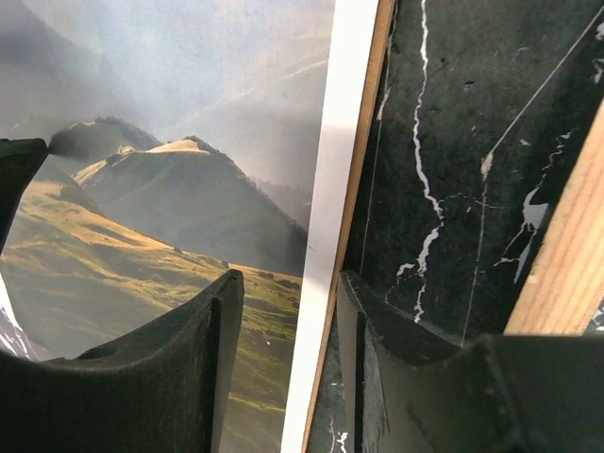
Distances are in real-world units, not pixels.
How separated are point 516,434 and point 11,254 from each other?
370 mm

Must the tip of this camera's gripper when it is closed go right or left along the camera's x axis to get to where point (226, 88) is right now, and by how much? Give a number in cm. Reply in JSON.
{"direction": "left", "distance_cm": 2.0}

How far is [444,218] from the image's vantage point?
0.124 m

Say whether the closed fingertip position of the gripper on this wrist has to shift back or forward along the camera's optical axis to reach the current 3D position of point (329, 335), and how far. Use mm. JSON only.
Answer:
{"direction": "forward", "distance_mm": 23}

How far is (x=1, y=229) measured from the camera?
7.59 inches

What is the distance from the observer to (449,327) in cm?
13.9

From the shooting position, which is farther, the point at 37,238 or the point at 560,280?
the point at 37,238

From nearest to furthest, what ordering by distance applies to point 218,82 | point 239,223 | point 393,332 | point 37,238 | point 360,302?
point 393,332 < point 360,302 < point 218,82 < point 239,223 < point 37,238

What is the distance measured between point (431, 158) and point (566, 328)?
0.060 m

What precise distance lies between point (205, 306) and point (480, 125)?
86mm

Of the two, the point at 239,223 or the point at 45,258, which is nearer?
the point at 239,223

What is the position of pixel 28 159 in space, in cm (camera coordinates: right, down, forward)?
(-13.3, -3.3, 20.0)

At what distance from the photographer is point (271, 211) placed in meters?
0.154

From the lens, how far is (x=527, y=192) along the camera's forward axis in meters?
0.108

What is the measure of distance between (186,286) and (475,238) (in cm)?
14.2

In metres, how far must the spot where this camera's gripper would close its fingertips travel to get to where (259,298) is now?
0.035

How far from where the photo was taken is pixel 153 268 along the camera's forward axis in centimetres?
21.6

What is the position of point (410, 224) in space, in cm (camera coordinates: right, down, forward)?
(3.5, -0.1, 13.1)

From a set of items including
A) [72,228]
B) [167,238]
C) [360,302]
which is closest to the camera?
[360,302]

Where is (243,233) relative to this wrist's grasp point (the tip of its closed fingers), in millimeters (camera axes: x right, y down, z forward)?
(-18, -16, 18)

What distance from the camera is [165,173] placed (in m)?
0.176

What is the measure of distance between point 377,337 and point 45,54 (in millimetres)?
195

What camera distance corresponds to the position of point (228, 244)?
0.175m

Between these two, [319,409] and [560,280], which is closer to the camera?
[560,280]

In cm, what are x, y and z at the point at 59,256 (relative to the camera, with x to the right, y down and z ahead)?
(-16.0, 2.0, 27.0)

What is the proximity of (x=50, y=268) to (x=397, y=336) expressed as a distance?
0.928 ft

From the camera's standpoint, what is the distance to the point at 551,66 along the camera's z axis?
0.308 feet
